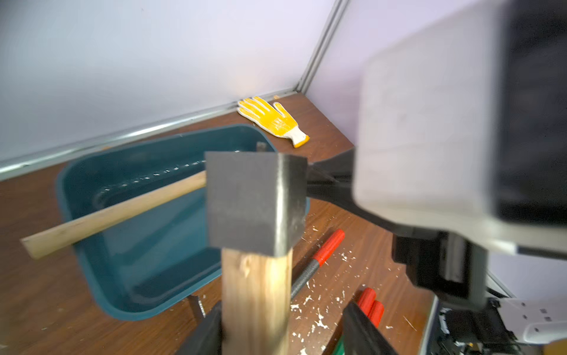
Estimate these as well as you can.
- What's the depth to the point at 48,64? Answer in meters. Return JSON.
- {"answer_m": 0.275}
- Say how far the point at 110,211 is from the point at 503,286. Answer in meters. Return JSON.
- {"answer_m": 0.968}
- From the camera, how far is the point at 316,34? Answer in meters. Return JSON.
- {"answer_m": 0.632}
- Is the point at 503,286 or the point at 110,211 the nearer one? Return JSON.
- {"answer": "point at 110,211"}
